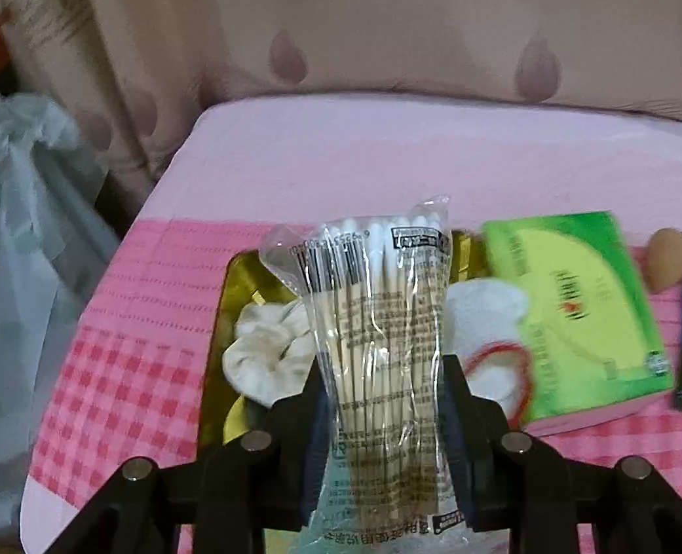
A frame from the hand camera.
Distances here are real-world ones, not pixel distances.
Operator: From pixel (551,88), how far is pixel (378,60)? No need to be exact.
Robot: 20 cm.
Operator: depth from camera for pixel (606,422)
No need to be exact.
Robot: 21 cm.
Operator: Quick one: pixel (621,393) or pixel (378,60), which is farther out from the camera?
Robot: Pixel (378,60).
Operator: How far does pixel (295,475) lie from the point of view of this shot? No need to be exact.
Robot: 7 cm.
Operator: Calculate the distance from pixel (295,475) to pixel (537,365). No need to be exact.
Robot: 16 cm.
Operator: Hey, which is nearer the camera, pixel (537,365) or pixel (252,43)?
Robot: Pixel (537,365).
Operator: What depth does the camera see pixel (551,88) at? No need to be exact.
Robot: 37 cm.
